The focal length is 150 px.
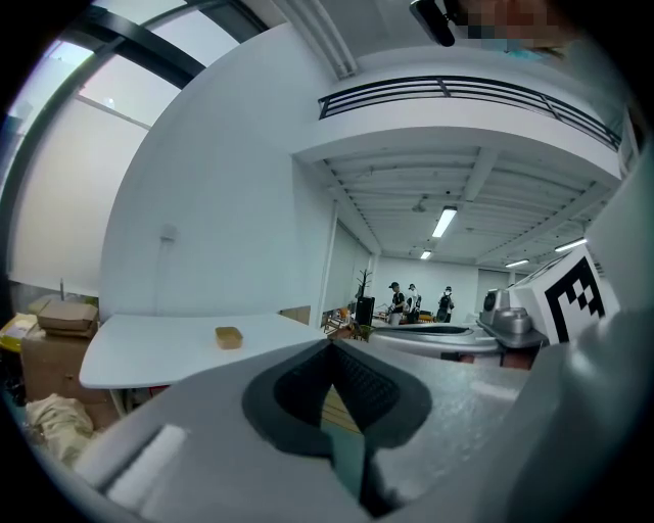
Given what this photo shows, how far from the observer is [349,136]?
3.554ft

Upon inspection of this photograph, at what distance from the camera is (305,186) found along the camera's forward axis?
1.64 m

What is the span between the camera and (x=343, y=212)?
2.64 meters

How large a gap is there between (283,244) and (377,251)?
11.245 feet

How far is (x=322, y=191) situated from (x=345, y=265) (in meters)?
1.77

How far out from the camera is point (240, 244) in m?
1.07

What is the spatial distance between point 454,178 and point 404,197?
2.593 feet

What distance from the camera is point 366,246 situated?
4212mm

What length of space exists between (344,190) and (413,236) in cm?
221.9

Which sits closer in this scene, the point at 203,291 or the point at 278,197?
the point at 203,291

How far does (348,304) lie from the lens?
3.71 metres

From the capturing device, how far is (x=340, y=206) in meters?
2.45

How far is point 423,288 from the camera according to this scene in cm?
392.4

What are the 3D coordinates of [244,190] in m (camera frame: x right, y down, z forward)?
(-0.633, -0.559, 1.026)

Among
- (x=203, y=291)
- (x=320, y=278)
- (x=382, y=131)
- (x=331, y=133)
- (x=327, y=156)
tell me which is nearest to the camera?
(x=203, y=291)

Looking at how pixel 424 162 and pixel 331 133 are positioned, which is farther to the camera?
pixel 424 162

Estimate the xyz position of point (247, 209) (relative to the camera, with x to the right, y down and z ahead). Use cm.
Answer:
(-62.1, -41.8, 108.1)
